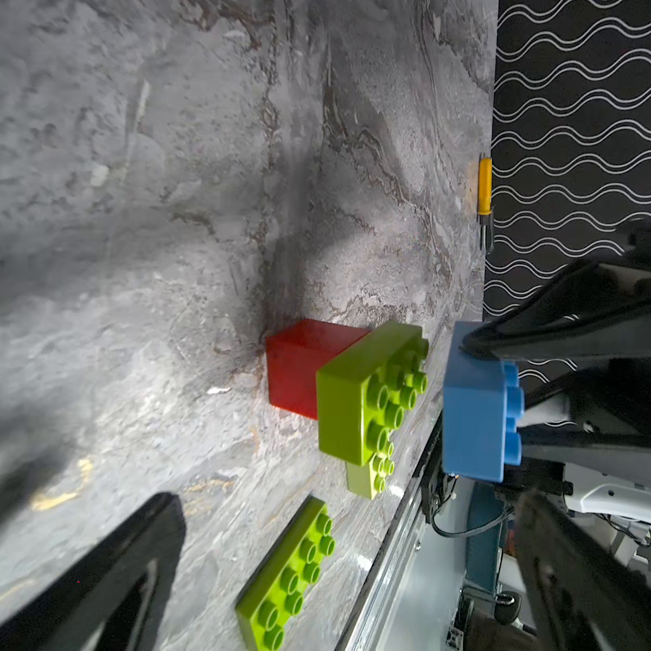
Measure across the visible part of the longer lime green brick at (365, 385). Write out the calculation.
Real span ≈ 3.6 cm
Edges: (330, 361), (404, 412)
Span in pixels = √((404 - 330)² + (412 - 361)²) = 90 px
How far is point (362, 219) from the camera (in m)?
0.233
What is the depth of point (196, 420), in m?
0.135
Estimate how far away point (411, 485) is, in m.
0.408
